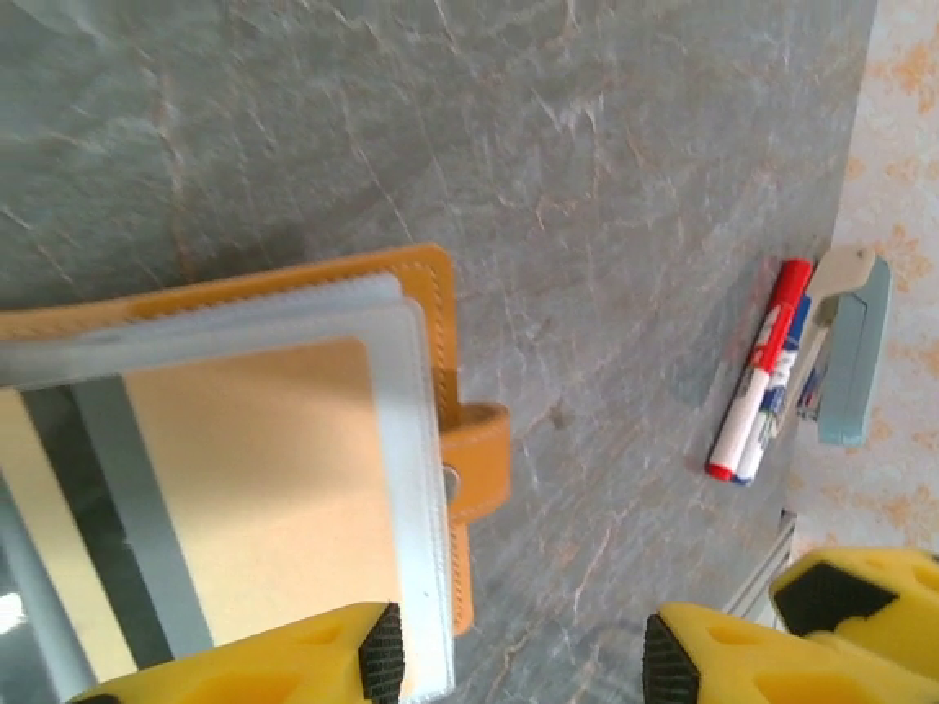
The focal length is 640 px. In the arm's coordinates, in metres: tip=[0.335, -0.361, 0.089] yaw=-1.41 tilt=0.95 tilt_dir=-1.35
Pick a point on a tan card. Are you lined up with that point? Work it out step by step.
Tan card: at (262, 490)
Going straight down, the gripper lands at: (336, 533)
Error right in the picture ≈ -0.009 m
Error up in the picture ≈ 0.012 m
Picture right, in the arm's axes = (cos(yaw), sin(yaw)) = (cos(-1.41), sin(-1.41)) = (0.160, -0.987)
Picture up, in the arm's axes = (-sin(yaw), cos(yaw)) = (0.987, 0.160)
Move = error right × picture right + error up × picture up = -0.009 × (0.160, -0.987) + 0.012 × (0.987, 0.160) = (0.010, 0.011) m
Target = tip + move = (0.335, -0.361) + (0.010, 0.011) = (0.345, -0.350) m
Length of the move = √(0.010² + 0.011²) = 0.015 m
Lined up (within 0.02 m)? 0.015 < 0.02, so yes
